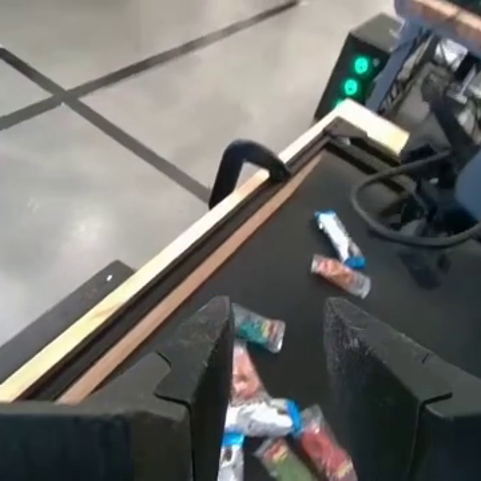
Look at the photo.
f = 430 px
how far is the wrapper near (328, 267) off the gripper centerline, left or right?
3.7 in to the right
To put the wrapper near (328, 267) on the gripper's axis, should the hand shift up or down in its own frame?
down
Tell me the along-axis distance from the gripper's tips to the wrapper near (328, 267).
approximately 15.6 in
